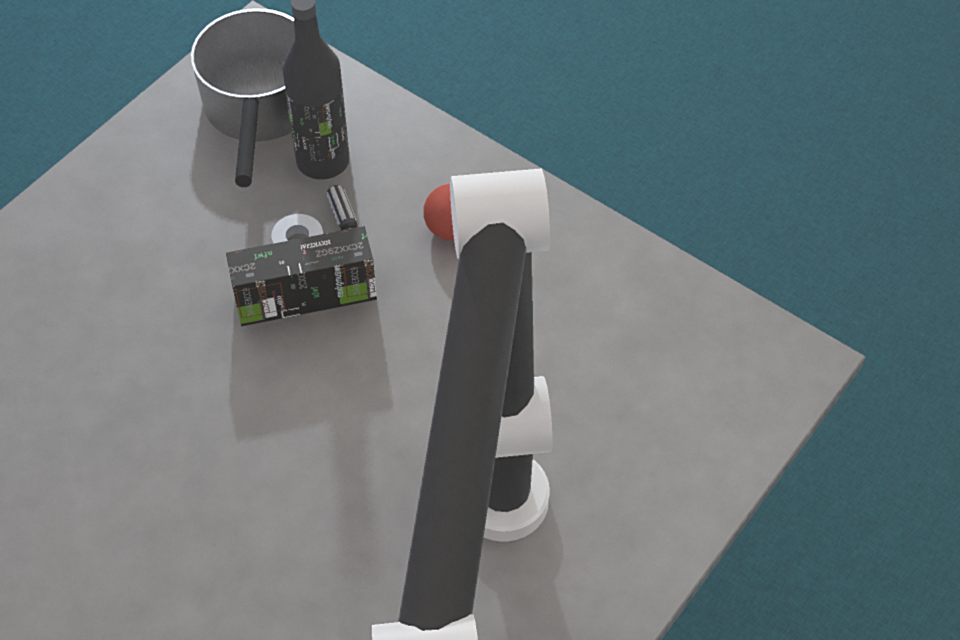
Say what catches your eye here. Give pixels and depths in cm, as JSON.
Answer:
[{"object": "box", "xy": [302, 275], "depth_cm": 190.4}, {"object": "screwdriver", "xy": [341, 207], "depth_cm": 204.4}]

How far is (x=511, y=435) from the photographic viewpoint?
5.311 ft

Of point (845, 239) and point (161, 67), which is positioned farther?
point (161, 67)

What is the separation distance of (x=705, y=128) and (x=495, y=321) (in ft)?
5.481

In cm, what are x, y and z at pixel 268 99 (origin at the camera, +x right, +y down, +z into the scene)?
(-29.1, -30.4, 207.3)

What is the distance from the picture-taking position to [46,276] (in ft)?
6.584

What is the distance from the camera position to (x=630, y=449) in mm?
1863

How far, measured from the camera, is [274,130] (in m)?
2.129

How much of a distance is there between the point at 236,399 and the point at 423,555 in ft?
2.052

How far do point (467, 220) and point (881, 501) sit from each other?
1.332 meters

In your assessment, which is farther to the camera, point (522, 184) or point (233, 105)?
point (233, 105)

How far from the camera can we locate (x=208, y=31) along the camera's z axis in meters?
2.141

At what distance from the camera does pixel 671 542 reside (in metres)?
1.792

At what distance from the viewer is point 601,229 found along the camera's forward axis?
2.056 meters

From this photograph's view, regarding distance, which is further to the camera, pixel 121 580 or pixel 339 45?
pixel 339 45

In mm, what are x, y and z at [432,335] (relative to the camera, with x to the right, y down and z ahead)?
(-62, 20, 1957)

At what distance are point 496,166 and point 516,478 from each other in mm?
567

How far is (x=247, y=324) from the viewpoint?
1962 millimetres
